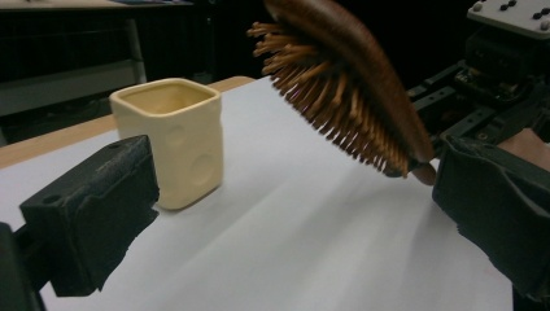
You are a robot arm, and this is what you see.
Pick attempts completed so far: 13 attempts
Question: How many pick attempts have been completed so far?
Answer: 13 pick attempts have been completed so far.

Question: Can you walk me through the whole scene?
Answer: A pale yellow cup with rounded corners and round dimples on its sides stands on a white tabletop. To its right, a brown brush with bristles pointing down and to the left is up in the air, with dark mechanical parts behind it. Black gripper fingers reach in from the left and right edges, and the background is mostly dark.

Question: From the camera's point of view, how much farther is the point at (161, 44) than the bristles at (328, 97)? Roughly is fine.
Answer: 2.02 metres

Question: Tell me whether the point at (248, 21) is closer to the camera than the point at (270, 125). Reply YES or NO.
Answer: NO

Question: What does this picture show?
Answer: A brown hairbrush is held up near a pale yellow, squarish cup standing on a white surface, with dark gripper fingers at the edges of the view.

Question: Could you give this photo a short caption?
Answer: Hairbrush beside a pale yellow cup

